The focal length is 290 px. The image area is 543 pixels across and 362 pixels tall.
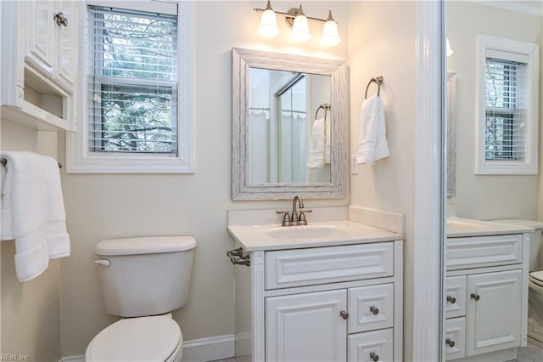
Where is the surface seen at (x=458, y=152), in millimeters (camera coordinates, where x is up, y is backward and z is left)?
(130, -1352, -859)

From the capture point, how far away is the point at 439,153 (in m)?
1.39

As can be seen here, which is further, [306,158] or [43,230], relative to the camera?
[306,158]

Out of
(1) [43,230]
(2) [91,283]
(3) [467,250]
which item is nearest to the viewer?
(1) [43,230]

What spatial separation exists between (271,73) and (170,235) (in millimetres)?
1152

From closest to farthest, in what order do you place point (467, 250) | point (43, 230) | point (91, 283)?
point (43, 230)
point (467, 250)
point (91, 283)

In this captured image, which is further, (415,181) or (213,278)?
(213,278)

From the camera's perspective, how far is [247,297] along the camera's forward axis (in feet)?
4.72

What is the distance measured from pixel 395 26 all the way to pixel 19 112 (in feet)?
5.59

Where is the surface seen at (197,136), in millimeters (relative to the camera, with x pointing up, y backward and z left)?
(263, -1738, 438)

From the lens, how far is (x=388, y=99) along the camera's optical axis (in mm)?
1595

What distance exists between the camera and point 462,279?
54.2 inches

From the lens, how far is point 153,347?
1.13 metres

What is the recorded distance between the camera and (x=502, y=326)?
4.08ft

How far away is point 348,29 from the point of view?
6.57 ft

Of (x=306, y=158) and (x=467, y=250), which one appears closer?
(x=467, y=250)

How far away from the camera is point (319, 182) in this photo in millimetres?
1931

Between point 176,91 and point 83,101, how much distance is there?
1.59ft

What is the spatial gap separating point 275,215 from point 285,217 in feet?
0.25

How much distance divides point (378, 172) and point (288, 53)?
0.94 metres

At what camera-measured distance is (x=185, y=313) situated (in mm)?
1734

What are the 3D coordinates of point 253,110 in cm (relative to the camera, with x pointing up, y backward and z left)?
(43, -180, 11)

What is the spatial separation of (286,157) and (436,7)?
3.50ft
